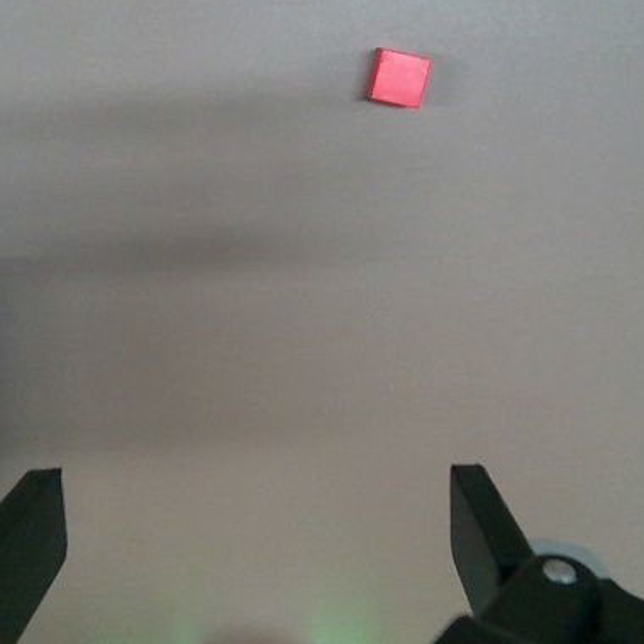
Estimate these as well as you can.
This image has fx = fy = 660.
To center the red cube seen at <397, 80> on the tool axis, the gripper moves 80 mm right and 136 mm up.
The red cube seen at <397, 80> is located 346 mm from the end effector's fingertips.
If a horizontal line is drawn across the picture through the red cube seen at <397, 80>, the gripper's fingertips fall below it.
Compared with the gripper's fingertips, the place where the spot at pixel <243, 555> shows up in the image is lower.
